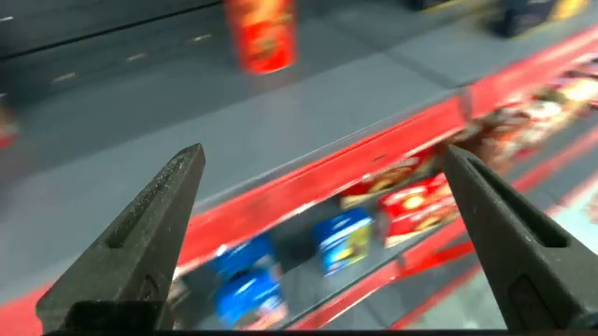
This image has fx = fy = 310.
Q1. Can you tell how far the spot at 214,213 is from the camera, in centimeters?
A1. 25.9

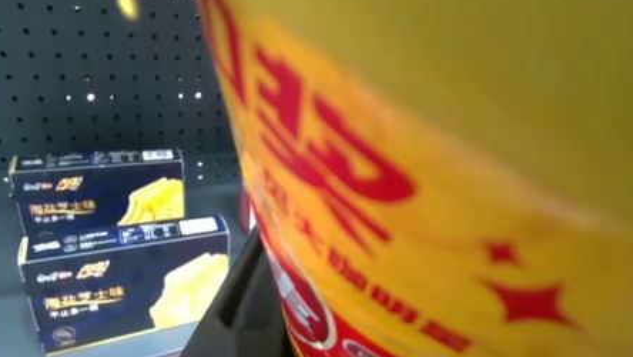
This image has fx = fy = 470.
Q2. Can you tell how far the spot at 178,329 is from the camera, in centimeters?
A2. 44.9

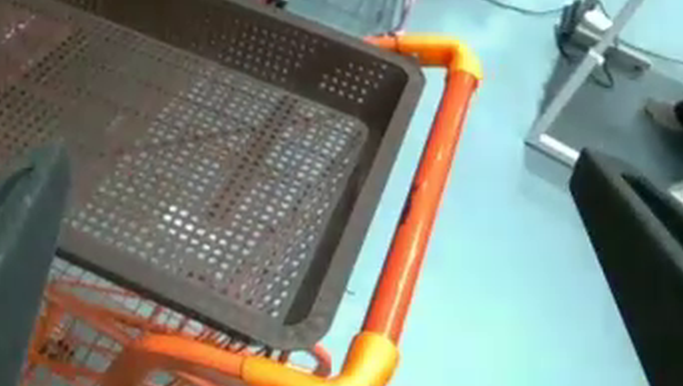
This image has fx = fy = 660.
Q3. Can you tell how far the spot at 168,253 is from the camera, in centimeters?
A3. 54.9

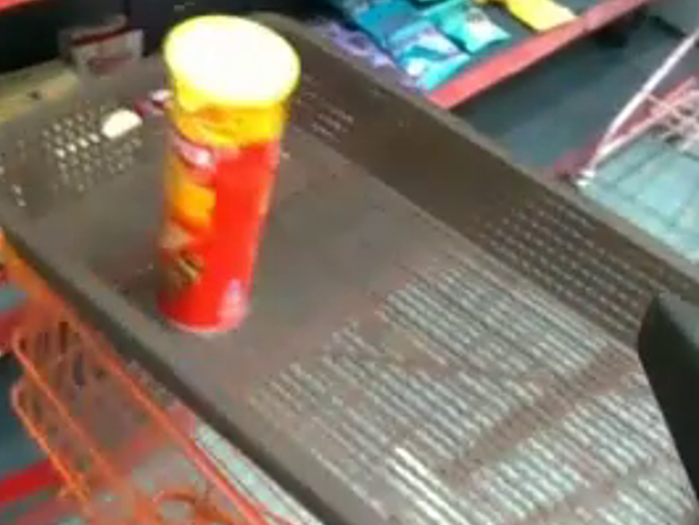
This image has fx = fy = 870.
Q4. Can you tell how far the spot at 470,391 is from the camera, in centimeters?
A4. 62.2

